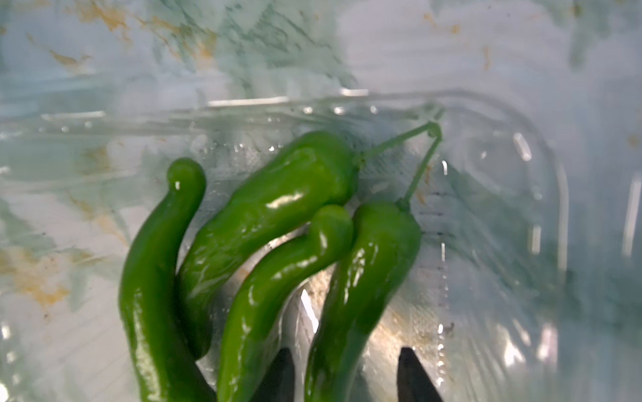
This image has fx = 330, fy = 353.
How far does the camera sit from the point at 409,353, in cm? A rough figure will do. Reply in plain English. Looking through the camera, the point at 409,353 is about 9 cm away.
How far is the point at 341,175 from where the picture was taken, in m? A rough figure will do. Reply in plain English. Looking through the camera, the point at 341,175 is about 0.09 m away.
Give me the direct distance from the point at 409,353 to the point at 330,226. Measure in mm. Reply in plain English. Taking depth into account, the point at 409,353 and the point at 330,226 are 38 mm apart.
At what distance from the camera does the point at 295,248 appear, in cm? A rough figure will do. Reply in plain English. From where the picture was taken, the point at 295,248 is about 10 cm away.
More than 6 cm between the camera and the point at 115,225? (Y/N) Y
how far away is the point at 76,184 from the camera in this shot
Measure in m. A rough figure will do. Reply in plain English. The point at 76,184 appears at a camera distance of 0.14 m.
